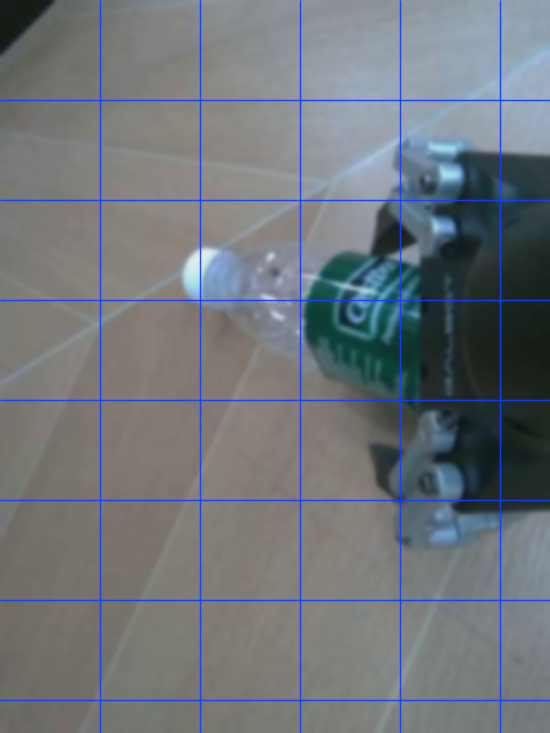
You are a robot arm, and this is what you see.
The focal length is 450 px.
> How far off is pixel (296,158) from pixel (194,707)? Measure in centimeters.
~31.8 cm
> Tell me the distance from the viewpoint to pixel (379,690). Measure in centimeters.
~19.3 cm
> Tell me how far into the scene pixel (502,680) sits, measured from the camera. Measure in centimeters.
~17.5 cm
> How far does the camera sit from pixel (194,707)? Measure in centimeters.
~23.0 cm
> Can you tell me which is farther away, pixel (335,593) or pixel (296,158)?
Pixel (296,158)
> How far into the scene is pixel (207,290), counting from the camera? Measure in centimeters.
~22.9 cm
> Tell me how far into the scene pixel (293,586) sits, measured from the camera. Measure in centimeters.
~22.1 cm
